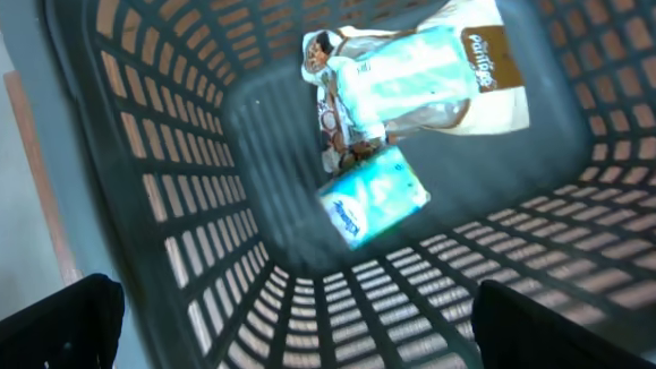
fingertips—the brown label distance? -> 363mm.
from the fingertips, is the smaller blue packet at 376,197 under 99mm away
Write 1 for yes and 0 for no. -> 0
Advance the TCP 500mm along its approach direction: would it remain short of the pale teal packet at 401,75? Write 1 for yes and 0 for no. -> 0
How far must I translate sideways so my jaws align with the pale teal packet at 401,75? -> 100mm to the right.
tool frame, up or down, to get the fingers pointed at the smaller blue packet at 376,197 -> Down.
